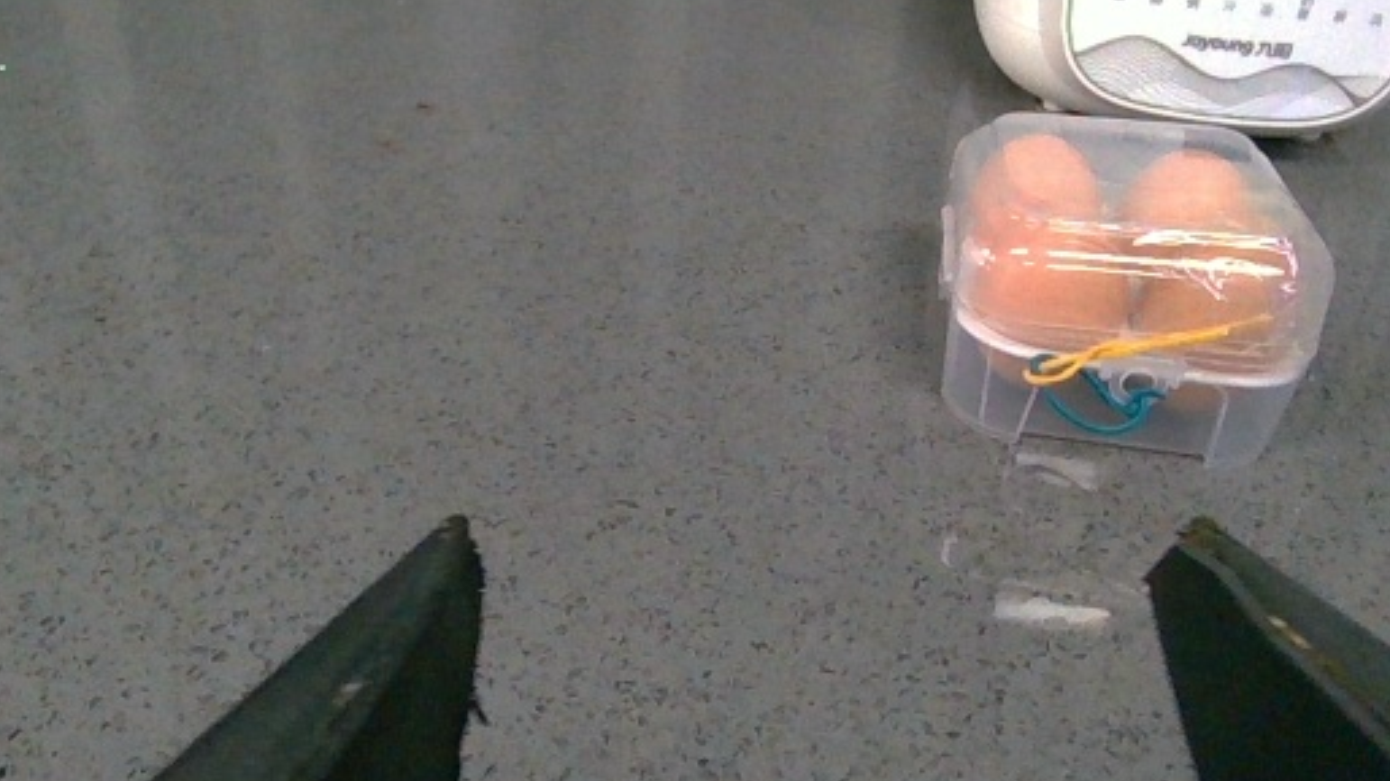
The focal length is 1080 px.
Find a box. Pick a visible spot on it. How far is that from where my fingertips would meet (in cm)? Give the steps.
Where the fingertips would meet: at (812, 557), depth: about 10.2 cm
Box: at (1137, 274), depth: about 29.5 cm
Ahead = object depth - fingertip depth = 29.5 - 10.2 = 19.3 cm
Right of the fingertips: about 10.6 cm
Down from the fingertips: about -3.7 cm
Distance = sqrt(ahead^2 + right^2 + down^2) = sqrt(19.3^2 + 10.6^2 + (-3.7)^2) = 22.3 cm
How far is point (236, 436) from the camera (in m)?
0.301
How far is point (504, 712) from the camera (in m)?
0.228
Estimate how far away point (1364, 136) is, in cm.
55.3
